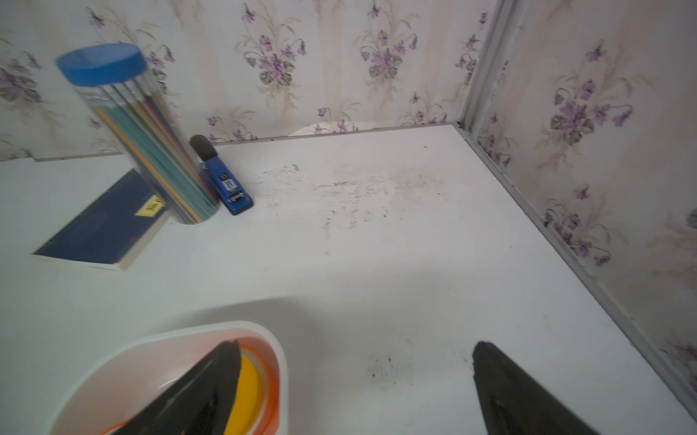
The gripper must shift which way to line up with the dark blue book at (105,237), left or right?
Answer:
Left.
Tool tip moves 540 mm along its heading. Still short of the dark blue book at (105,237) afterwards?
Answer:
No.
